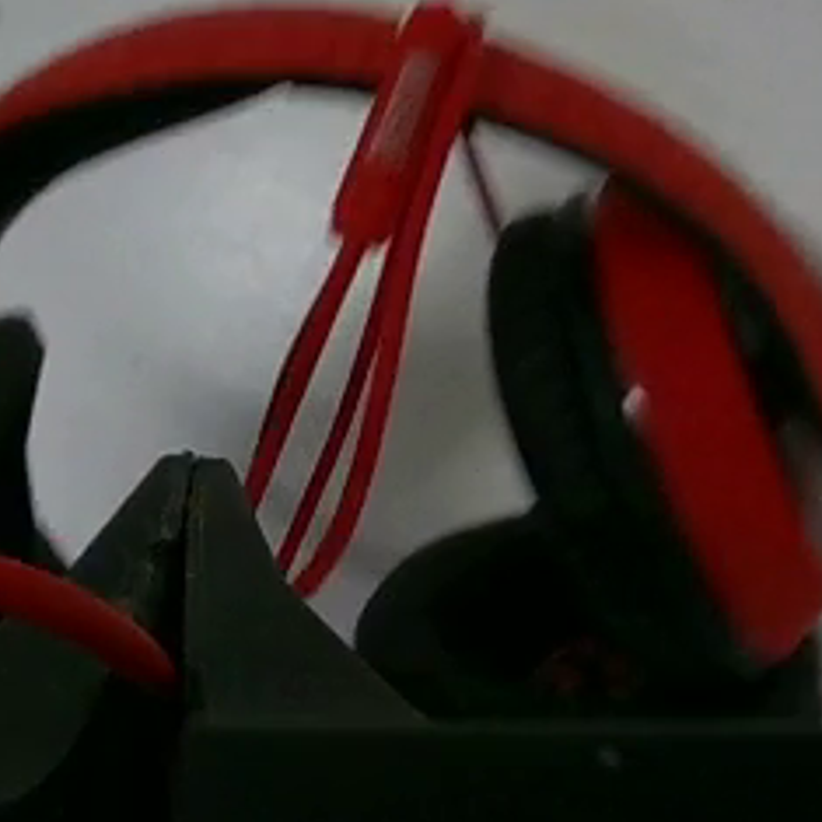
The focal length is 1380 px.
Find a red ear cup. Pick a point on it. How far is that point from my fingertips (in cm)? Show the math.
Where the fingertips would meet: at (193, 485), depth ≈ 14.9 cm
Red ear cup: at (641, 431), depth ≈ 23.7 cm
Ahead = object depth - fingertip depth = 23.7 - 14.9 = 8.8 cm
Right of the fingertips ≈ 7.4 cm
Down from the fingertips ≈ 0.2 cm
Distance = √(ahead² + right² + down²) = √(8.8² + 7.4² + 0.2²) = 11.5 cm
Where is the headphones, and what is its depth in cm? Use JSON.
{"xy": [673, 337], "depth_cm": 23.8}
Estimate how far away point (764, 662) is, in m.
0.252
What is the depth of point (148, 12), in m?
0.404
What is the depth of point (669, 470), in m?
0.236
